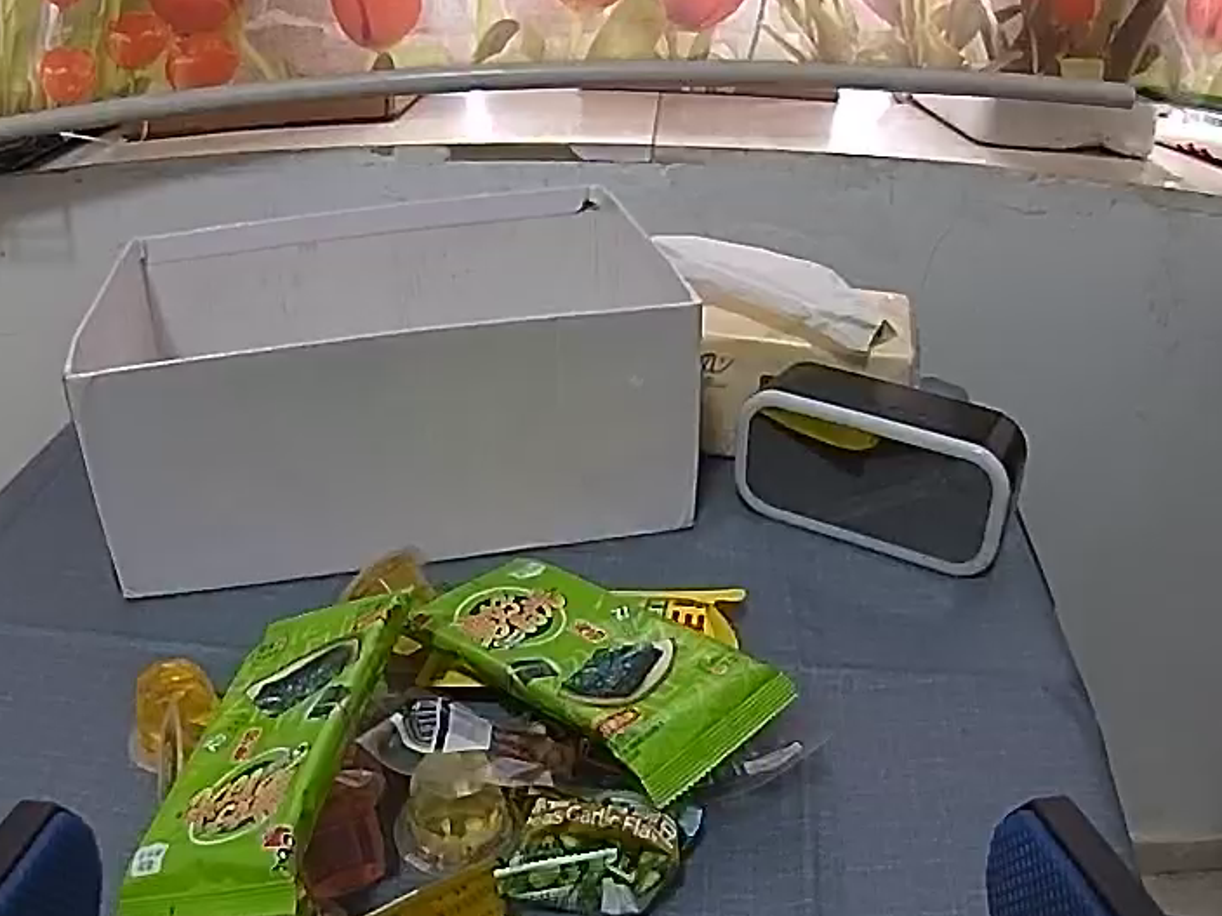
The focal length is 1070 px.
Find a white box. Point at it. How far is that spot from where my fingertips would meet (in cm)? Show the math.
Where the fingertips would meet: at (544, 797), depth: about 12.9 cm
White box: at (471, 372), depth: about 46.4 cm
Ahead = object depth - fingertip depth = 46.4 - 12.9 = 33.5 cm
Right of the fingertips: about -2.9 cm
Down from the fingertips: about -9.3 cm
Total distance = sqrt(ahead^2 + right^2 + down^2) = sqrt(33.5^2 + (-2.9)^2 + (-9.3)^2) = 34.9 cm
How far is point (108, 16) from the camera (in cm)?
65.2
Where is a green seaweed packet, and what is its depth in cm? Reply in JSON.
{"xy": [221, 850], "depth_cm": 29.3}
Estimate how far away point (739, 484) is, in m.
0.535
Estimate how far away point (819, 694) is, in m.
0.422
